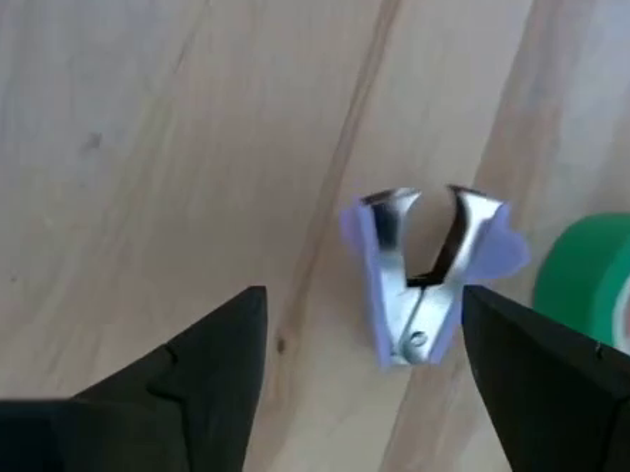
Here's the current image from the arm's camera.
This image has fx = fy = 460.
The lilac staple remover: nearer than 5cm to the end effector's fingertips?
Yep

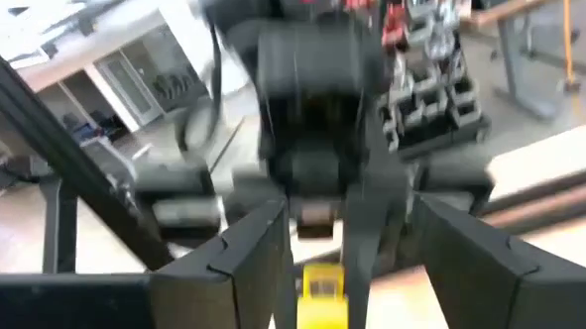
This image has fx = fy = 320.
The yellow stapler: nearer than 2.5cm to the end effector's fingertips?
Nope

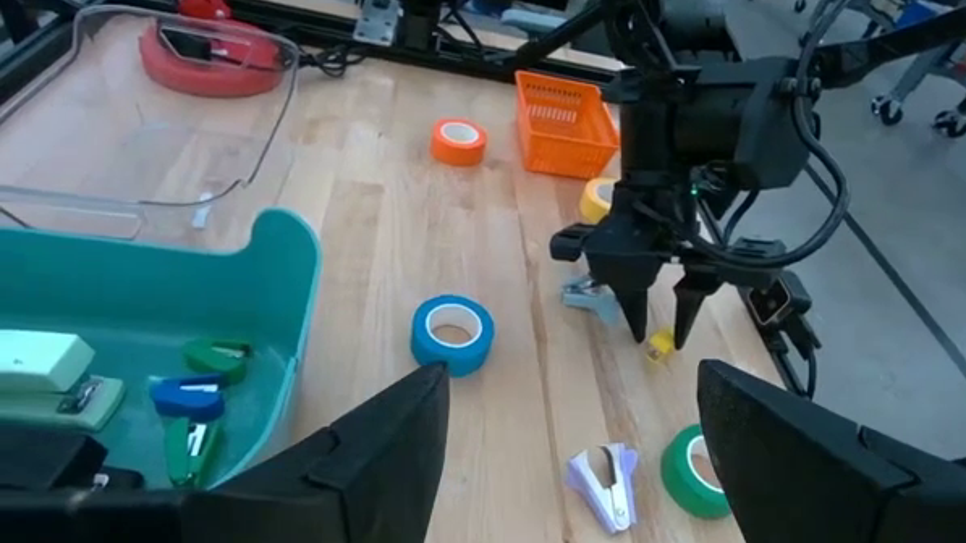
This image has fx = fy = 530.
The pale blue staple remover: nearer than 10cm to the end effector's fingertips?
Nope

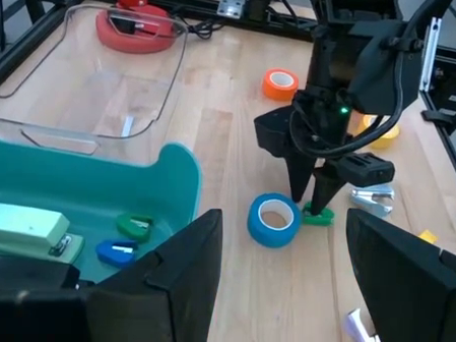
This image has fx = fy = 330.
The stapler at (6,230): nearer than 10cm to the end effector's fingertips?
Nope

